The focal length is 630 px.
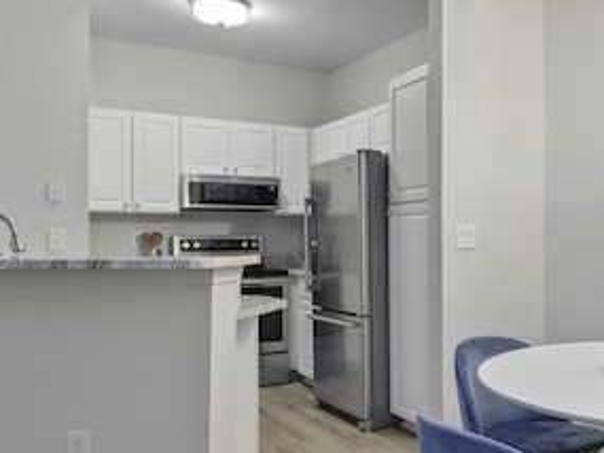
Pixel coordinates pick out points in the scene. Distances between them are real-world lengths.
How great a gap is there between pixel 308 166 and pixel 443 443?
4.34 meters

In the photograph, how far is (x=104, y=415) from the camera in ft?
7.23

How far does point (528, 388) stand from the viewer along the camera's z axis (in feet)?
4.80

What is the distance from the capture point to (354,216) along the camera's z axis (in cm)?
385

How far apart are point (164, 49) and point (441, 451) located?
473cm

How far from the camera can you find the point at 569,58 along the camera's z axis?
3129mm

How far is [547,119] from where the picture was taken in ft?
10.7

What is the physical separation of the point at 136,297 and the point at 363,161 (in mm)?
1965

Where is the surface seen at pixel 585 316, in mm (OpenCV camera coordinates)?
(1458, 464, 2982)

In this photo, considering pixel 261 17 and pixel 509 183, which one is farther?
pixel 261 17

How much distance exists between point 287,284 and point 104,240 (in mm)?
1396

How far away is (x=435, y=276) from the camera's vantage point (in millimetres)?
3082

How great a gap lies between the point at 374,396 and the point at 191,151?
2468mm

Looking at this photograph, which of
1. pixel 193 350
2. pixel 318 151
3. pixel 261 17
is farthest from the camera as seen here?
pixel 318 151

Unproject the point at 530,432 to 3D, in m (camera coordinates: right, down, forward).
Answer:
(0.77, 0.70, 1.99)

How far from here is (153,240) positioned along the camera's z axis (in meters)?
4.97

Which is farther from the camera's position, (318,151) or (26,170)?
(318,151)

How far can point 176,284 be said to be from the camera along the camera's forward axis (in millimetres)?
2135

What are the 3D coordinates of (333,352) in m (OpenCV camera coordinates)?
(0.23, 0.81, 4.06)

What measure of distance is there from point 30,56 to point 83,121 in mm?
429

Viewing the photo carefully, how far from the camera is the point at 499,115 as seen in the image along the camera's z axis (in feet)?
10.4

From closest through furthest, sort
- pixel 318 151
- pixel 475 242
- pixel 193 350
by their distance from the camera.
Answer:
pixel 193 350, pixel 475 242, pixel 318 151

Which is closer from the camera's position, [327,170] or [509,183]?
[509,183]
